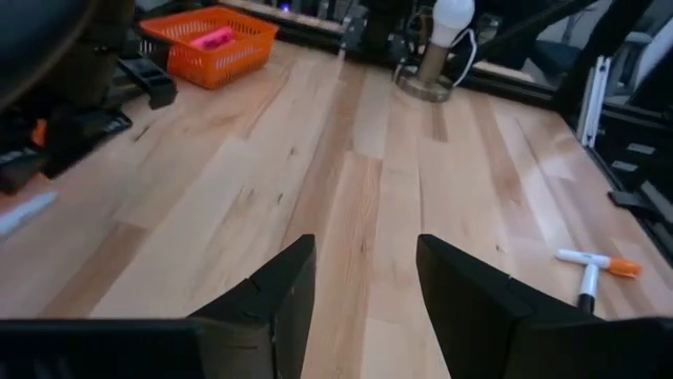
Sideways, where's the orange bin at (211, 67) compared to the fingertips? In cm, please. Answer: left by 17 cm
How far is the orange bin from where the picture was taken? In cm, please. Answer: ~42 cm
Teleop check: in the wrist view, should I jog up or down to line up with the orange bin, and how far? In cm, please. Answer: up by 6 cm
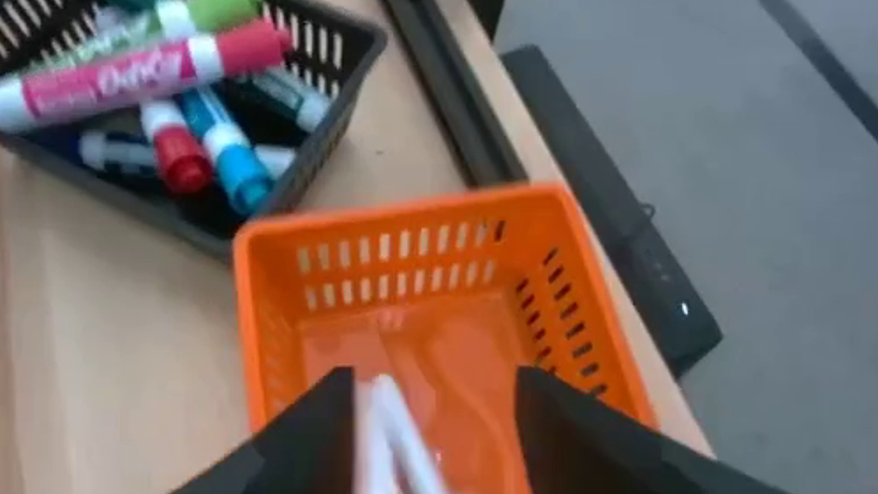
Sideways, where's the pink marker at (48, 97) compared to the fingertips? In cm, please. Answer: left by 14 cm
How far is the pink marker at (48, 97) from where the picture was taken? In cm, please. Answer: ~21 cm
Teleop check: in the wrist view, should I jog up or down to line up with the blue marker at (244, 175), and how far? In cm, please. Answer: up by 2 cm
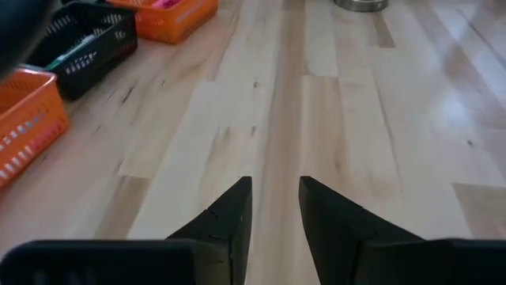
Sideways, where's the orange bin at (34, 119) compared to the fingertips? In cm, please. Answer: left by 21 cm
How far is the orange bin at (34, 119) from where the picture was taken? In cm, please. Answer: ~23 cm
